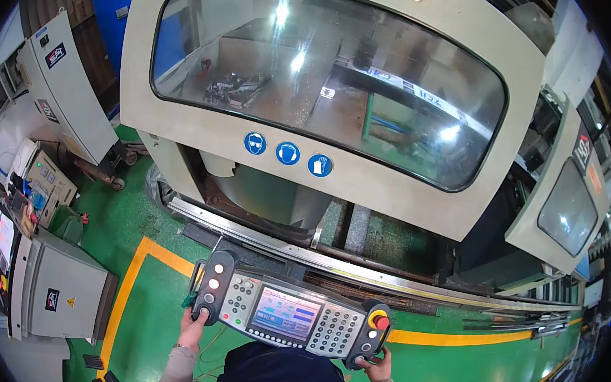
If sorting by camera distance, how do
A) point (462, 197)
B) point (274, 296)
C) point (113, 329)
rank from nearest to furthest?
point (462, 197) < point (274, 296) < point (113, 329)

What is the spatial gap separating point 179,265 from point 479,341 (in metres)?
2.83

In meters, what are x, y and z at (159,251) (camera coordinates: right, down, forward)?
(-1.133, 0.471, 1.391)

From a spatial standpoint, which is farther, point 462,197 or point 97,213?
point 97,213

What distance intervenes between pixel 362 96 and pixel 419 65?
213.1 centimetres

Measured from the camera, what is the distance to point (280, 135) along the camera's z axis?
39.5 centimetres

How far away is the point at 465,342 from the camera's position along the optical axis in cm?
124.9

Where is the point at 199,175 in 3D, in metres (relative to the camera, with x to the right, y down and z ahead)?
(-0.579, -0.086, 1.112)

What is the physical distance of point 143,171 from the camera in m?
1.76

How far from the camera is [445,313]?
1458mm

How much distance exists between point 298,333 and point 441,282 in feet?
3.43

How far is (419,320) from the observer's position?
4.574ft

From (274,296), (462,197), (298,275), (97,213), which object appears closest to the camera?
(462,197)

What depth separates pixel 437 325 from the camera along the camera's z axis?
1.41 m

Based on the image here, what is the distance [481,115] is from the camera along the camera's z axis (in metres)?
1.31

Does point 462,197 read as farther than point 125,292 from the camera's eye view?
No

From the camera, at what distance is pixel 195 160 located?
1033 mm

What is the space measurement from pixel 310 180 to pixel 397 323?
1569 mm

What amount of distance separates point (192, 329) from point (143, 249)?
1419 mm

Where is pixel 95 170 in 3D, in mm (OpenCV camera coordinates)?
(-2013, -213, 1379)

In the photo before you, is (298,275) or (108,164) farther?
(108,164)

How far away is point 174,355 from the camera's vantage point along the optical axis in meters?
0.33

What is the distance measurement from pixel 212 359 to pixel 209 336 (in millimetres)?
217
